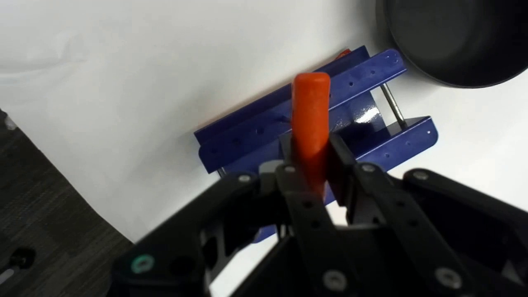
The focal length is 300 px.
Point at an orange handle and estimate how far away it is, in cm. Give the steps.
Position in the image: (311, 107)
Edges: (292, 132), (328, 133)
Apparent size = √((328 − 292)² + (133 − 132)²) = 36 px
Actual size ≈ 1.8 cm
Depth = focal length × actual size / apparent size = 300 × 1.8 / 36 = 15.0 cm
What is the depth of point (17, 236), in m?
1.115
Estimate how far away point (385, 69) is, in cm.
26.3
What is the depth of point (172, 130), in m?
0.314
